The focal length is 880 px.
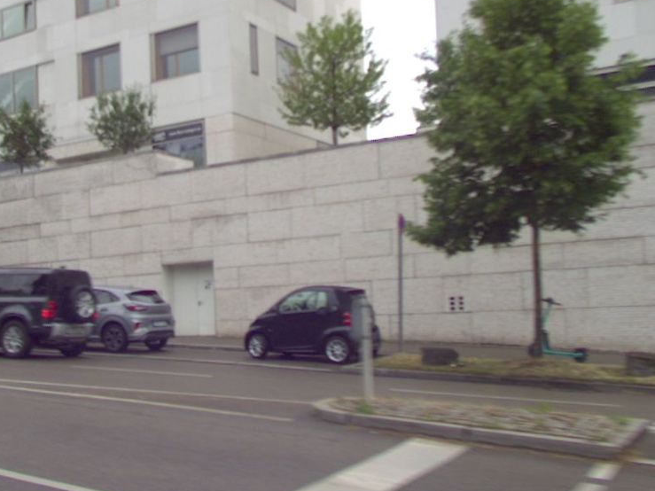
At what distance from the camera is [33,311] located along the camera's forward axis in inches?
677

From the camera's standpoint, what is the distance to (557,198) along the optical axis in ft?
52.0

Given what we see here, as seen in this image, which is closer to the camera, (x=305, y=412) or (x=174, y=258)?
(x=305, y=412)

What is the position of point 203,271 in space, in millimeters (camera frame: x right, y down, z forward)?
(-3939, 796, 27747)

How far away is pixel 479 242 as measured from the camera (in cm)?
1750

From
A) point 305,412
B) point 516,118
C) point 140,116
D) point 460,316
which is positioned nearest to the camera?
point 305,412

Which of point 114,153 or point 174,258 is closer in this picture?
point 174,258

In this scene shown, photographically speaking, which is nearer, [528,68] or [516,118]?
[516,118]

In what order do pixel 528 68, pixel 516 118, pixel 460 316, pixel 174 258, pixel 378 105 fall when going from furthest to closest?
pixel 378 105
pixel 174 258
pixel 460 316
pixel 528 68
pixel 516 118

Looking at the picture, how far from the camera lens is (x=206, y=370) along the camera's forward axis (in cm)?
1813

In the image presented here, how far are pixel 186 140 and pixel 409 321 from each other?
43.9ft

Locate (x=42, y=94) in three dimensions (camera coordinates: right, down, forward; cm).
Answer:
(-1246, -646, 3731)

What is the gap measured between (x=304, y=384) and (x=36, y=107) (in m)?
26.2

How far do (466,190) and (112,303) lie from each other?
729cm

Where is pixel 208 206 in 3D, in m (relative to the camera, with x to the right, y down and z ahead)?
(-3.73, -1.17, 27.30)

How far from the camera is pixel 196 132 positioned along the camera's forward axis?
33.5 metres

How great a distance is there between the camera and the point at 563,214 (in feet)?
54.4

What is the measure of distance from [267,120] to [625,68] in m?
20.1

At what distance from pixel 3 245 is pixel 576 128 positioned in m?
22.3

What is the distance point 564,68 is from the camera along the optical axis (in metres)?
15.9

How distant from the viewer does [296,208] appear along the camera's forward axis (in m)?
26.0

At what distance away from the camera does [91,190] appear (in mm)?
29421

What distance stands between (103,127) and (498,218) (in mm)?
17810
